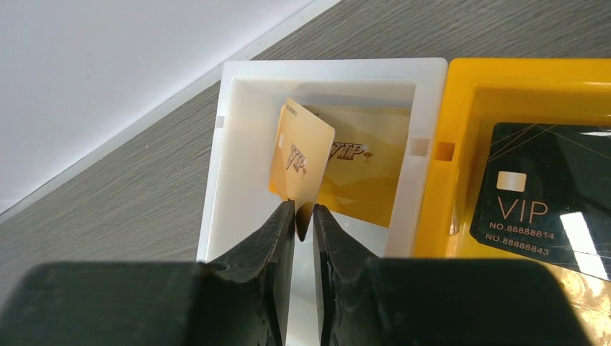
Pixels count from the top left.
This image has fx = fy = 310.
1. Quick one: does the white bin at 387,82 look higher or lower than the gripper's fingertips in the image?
higher
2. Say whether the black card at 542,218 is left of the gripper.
no
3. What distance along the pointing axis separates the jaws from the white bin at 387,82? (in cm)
about 2.9 centimetres
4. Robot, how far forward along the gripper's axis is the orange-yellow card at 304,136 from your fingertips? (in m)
about 0.027 metres
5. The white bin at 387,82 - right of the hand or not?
yes
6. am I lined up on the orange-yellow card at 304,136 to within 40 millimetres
yes
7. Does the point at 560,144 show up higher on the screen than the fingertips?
yes
